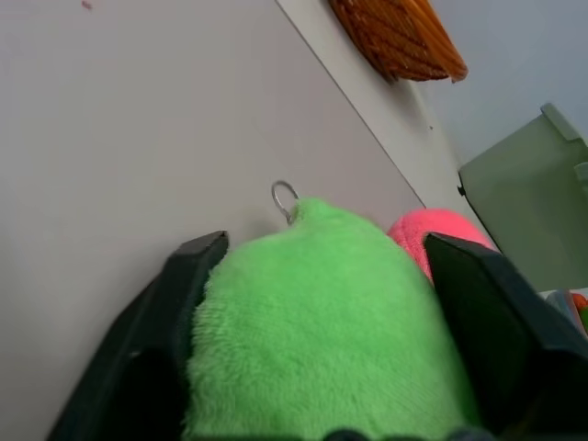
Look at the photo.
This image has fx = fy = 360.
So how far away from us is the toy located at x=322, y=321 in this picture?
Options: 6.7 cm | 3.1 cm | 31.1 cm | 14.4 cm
6.7 cm

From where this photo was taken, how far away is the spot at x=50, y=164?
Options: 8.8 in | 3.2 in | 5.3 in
3.2 in

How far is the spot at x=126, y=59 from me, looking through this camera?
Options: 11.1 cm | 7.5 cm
11.1 cm

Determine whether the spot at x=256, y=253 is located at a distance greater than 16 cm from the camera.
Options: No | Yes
No

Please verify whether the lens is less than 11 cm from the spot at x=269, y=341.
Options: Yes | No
Yes

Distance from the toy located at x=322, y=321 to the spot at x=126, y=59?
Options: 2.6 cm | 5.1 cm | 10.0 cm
10.0 cm

